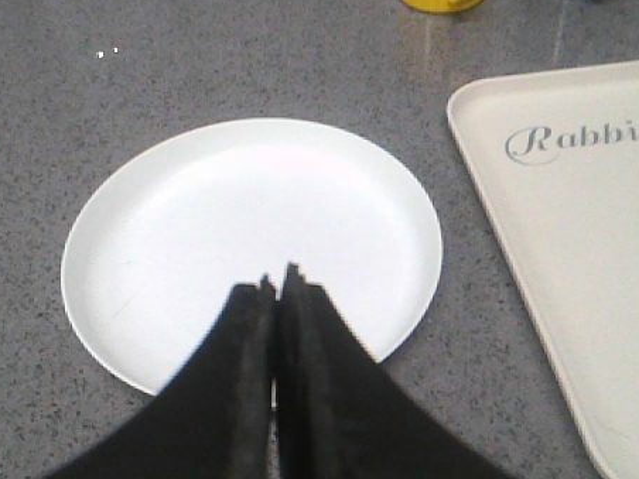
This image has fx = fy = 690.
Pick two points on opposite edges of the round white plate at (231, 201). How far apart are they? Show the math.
Physical span ≈ 18.5 cm
Edge pixels: (61, 275), (438, 221)
Apparent span = √((438 − 61)² + (275 − 221)²) = 381 px
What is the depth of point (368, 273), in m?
0.344
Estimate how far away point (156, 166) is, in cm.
39.6
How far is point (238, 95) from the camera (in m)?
0.465
